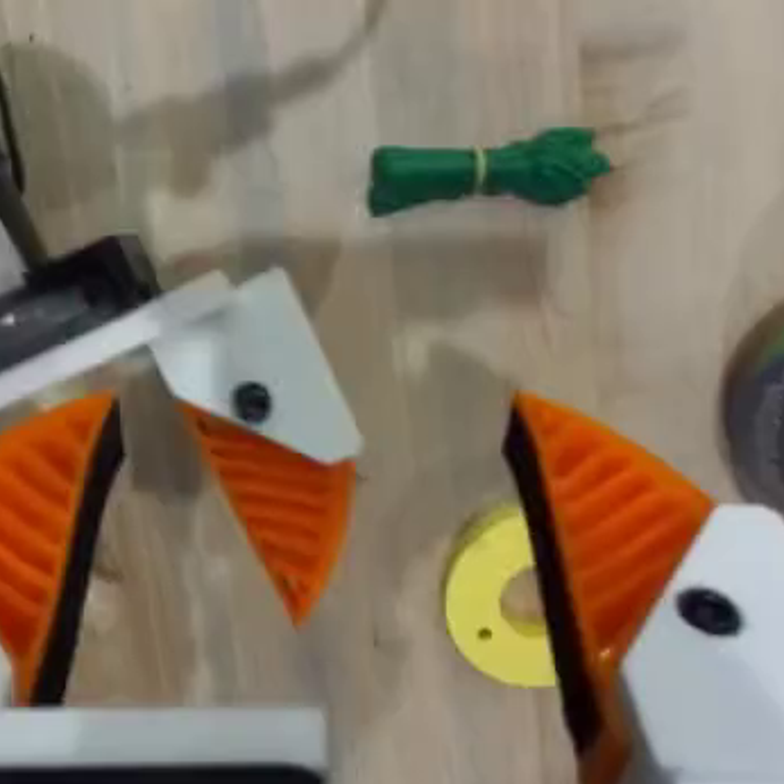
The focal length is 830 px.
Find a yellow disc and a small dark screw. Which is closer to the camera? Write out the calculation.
Yellow disc: pixel (501, 644), depth ≈ 40.0 cm
Small dark screw: pixel (708, 610), depth ≈ 12.1 cm
Compare the depths: 12.1 < 40.0
Closer: small dark screw
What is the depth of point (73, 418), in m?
0.165
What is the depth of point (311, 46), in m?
0.367
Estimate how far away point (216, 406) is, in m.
0.219
